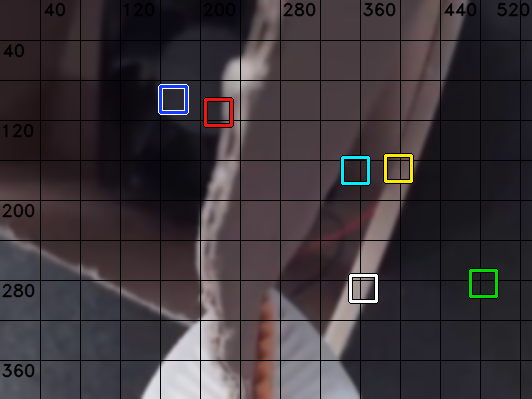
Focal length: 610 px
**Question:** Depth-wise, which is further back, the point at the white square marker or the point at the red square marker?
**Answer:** The point at the red square marker.

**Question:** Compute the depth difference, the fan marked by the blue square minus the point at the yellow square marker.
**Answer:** 76 mm.

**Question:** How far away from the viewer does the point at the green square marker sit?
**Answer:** 234 mm.

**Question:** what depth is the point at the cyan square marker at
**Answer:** 238 mm.

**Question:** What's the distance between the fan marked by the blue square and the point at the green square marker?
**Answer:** 144 mm.

